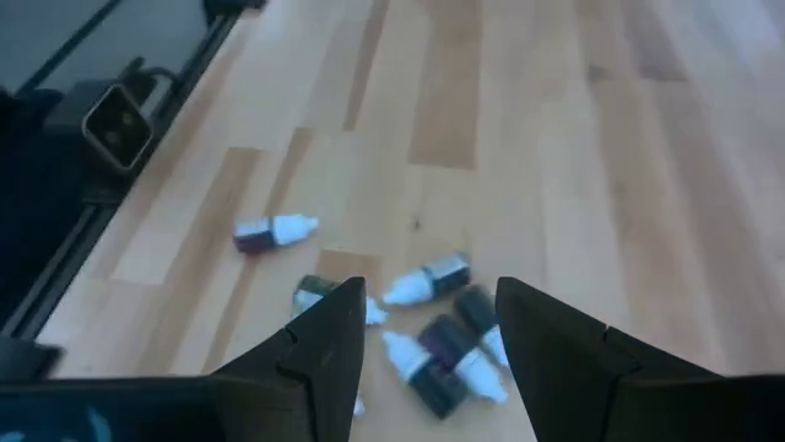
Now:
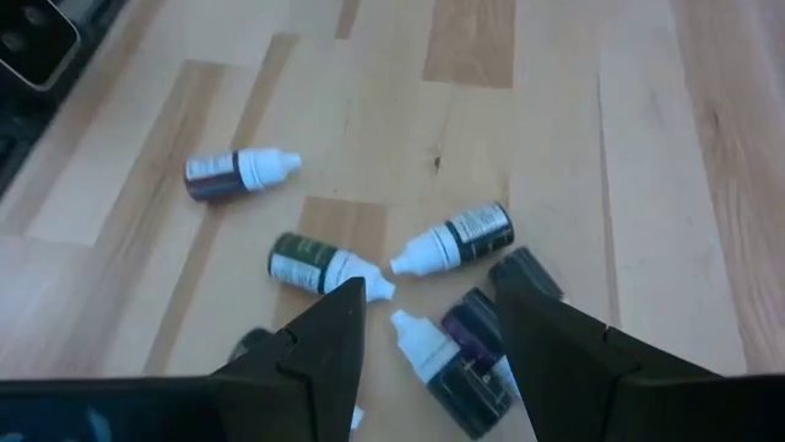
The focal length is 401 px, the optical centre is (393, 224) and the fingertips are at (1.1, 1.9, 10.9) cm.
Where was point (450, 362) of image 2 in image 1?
[424, 366]
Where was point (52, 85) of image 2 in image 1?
[132, 166]
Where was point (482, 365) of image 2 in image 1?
[446, 367]
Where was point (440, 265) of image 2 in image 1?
[419, 297]
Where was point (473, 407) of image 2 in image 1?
[440, 397]
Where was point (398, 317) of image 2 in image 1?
[387, 334]
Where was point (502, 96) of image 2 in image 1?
[467, 176]
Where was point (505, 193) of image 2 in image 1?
[468, 247]
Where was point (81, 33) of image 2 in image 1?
[154, 127]
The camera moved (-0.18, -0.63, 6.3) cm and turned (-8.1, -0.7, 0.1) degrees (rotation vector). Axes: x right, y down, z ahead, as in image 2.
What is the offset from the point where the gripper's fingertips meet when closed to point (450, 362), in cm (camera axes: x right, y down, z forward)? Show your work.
In image 1: (424, 366)
Lens distortion: small
With the camera's turn undone = (424, 366) rotated by (8.1, 0.7, -0.1) degrees = (428, 305)
Shift in y = 305 - 362 = -57 px
Pixels from centre = 305 - 224 = 81 px
Depth = (focal length * move down - pixels from centre * move ahead) / shift = (401 * (-0.63) - 81 * 6.3) / (-57) = (-252.63 - 510.3) / (-57) = -762.93 / (-57) = 13.4 cm
Right of the camera = (x - centre x) * depth / focal length = (450 - 393) * 13.4 / 401 = 1.9 cm
Down from the camera = (y - centre y) * depth / focal length = (362 - 224) * 13.4 / 401 = 4.6 cm
From the fingertips = (right, down, depth) - fingertips = (1.9, 4.6, 13.4) - (1.1, 1.9, 10.9) = (0.8, 2.7, 2.5) cm
Is that point where the fingertips would close? no
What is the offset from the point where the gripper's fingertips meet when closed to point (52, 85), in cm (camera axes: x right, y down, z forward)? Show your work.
In image 1: (132, 166)
Lens distortion: small
With the camera's turn undone = (132, 166) rotated by (8.1, 0.7, -0.1) degrees = (131, 108)
Shift in x = 131 - 52 = 79 px
Pixels from centre = 131 - 393 = -262 px
Depth = (focal length * move right - pixels from centre * move ahead) / shift = (401 * (-0.18) - (-262) * 6.3) / 79 = (-72.18 - (-1650.6)) / 79 = 1578.42 / 79 = 20.0 cm
Right of the camera: about -17.2 cm
Down from the camera: about -7.0 cm
From the fingertips = (right, down, depth) - fingertips = (-17.2, -7.0, 20.0) - (1.1, 1.9, 10.9) = (-18.3, -8.9, 9.1) cm
Is that point where the fingertips would close? no
